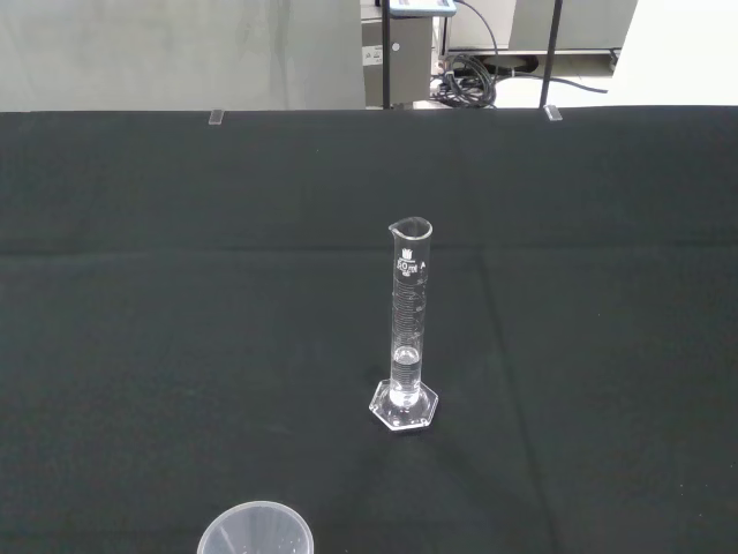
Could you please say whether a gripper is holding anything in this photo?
No gripper can be seen in the photo, and nothing appears to be held.
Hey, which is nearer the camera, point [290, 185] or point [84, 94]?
point [290, 185]
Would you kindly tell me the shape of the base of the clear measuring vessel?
The base is hexagonal.
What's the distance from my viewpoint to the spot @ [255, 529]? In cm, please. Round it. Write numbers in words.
forty-six centimetres
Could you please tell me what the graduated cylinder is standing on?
The graduated cylinder is standing on a surface covered with black cloth.
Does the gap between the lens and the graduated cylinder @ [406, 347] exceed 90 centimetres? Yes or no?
no
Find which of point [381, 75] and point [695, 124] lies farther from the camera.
point [381, 75]
